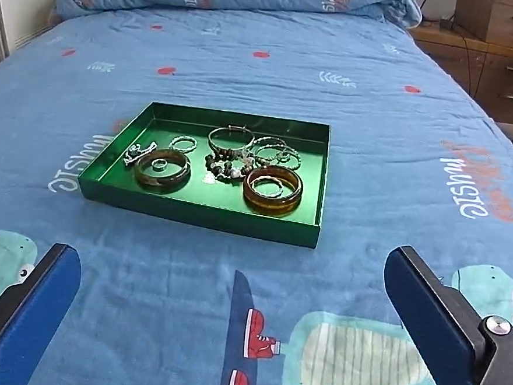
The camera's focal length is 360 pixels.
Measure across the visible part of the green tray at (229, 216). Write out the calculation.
Real span ≈ 31.1 cm
Opposite edges: (105, 148), (324, 187)
Apparent span = √((324 − 105)² + (187 − 148)²) = 222 px
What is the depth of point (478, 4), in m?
1.45
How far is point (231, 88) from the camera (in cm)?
73.5
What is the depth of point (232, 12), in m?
1.34
